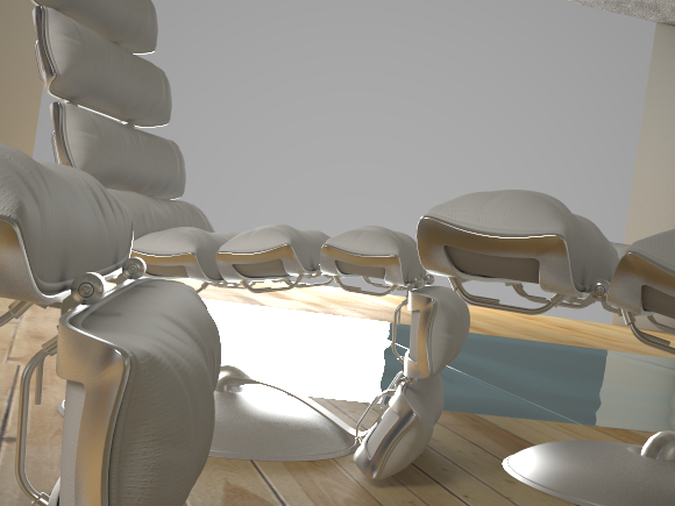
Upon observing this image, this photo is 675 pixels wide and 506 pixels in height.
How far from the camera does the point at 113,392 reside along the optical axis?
507mm

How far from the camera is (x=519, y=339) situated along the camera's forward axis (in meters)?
5.13

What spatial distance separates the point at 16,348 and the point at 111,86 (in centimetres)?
86

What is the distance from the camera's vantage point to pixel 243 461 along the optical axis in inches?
64.0

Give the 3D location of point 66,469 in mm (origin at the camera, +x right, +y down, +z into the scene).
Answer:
(-141, 113, 543)

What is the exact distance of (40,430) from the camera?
64.1 inches

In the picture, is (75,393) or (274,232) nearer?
(75,393)

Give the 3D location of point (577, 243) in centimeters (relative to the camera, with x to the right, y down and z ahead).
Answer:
(21, -1, 89)

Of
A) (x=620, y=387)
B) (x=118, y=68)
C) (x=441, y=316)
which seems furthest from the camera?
(x=620, y=387)

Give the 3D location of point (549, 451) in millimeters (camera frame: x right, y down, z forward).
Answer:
(383, 358, 1860)

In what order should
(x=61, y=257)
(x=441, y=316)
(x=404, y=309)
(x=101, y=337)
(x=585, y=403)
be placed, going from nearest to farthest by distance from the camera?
1. (x=101, y=337)
2. (x=61, y=257)
3. (x=441, y=316)
4. (x=585, y=403)
5. (x=404, y=309)

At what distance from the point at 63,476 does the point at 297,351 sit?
2.65 m

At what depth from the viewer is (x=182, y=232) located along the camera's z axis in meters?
1.67

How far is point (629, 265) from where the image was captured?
2.61 feet

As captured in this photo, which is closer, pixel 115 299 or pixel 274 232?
pixel 115 299

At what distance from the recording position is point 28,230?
53 cm

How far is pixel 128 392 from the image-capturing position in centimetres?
51

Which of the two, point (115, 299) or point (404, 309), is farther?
point (404, 309)

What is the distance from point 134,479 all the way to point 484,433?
177cm

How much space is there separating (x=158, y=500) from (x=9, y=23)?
6.90 meters

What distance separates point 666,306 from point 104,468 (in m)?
0.49

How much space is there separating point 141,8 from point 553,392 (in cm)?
175

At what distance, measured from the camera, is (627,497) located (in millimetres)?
1654
